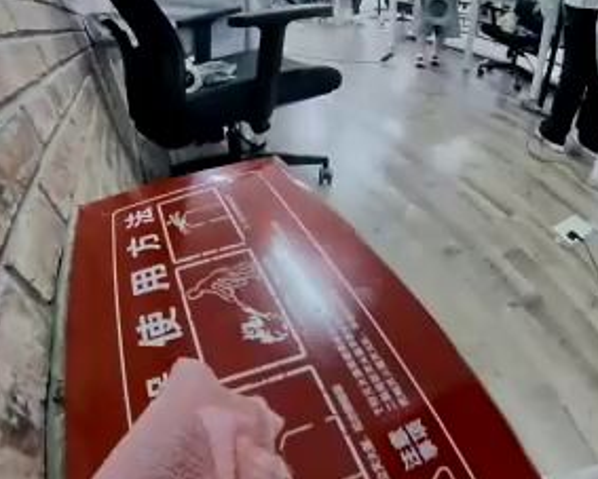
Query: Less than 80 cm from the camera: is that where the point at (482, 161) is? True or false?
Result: false
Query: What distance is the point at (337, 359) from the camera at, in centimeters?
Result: 14.1 cm
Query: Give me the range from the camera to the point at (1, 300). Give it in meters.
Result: 0.120 m
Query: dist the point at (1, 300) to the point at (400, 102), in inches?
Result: 94.7 in
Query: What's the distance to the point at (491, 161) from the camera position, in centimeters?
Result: 155.8 cm
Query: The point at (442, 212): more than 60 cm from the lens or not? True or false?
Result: true
